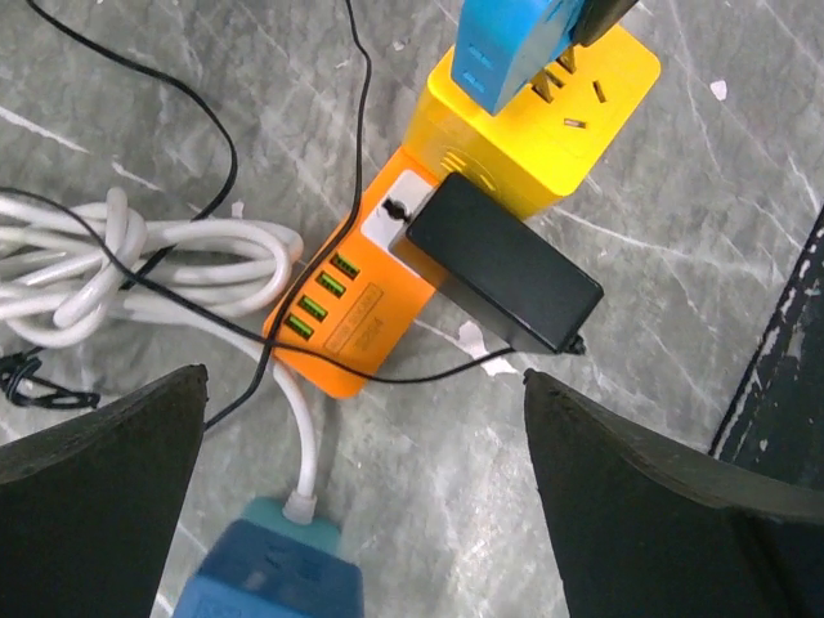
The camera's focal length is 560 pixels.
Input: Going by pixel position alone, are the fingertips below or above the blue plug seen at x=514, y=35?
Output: below
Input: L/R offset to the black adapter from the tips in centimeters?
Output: 4 cm to the right
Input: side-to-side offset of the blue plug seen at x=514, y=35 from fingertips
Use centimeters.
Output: 3 cm to the right
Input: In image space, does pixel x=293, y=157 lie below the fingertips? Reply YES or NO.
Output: NO
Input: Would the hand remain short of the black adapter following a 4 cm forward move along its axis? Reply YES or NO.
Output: YES
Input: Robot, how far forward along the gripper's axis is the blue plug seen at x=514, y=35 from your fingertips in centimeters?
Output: approx. 4 cm
